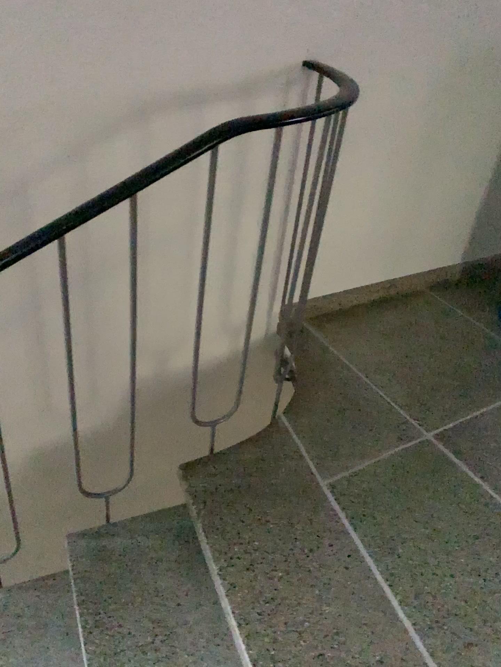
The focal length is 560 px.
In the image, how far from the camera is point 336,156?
5.98 feet

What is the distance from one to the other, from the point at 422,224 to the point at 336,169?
1.93 ft

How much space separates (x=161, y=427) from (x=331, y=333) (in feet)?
2.42

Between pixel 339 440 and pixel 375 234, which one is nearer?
pixel 339 440

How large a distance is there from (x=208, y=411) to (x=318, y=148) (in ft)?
3.52

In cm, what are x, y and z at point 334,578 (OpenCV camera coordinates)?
(19, 58, 128)

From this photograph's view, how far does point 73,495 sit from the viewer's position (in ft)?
6.85

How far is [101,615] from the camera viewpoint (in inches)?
52.8

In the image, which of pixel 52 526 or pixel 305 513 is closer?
pixel 305 513

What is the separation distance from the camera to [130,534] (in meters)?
1.51

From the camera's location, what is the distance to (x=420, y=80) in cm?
186

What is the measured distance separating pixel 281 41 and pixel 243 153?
32 centimetres

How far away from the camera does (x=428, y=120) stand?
1.98 m

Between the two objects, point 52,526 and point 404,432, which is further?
point 52,526

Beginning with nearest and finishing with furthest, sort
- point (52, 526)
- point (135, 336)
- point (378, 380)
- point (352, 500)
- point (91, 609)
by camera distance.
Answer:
point (91, 609) → point (352, 500) → point (135, 336) → point (378, 380) → point (52, 526)

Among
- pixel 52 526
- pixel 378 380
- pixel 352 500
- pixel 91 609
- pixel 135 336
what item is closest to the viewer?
pixel 91 609

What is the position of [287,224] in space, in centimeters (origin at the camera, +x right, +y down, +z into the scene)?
(13, -35, 189)

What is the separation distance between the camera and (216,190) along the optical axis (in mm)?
1717

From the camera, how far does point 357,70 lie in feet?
5.59

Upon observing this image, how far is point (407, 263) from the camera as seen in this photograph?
2.38 meters

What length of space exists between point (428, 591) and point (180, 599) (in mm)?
594

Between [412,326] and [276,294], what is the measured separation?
1.96 feet

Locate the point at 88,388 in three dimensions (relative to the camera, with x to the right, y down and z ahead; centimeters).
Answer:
(-53, 20, 183)
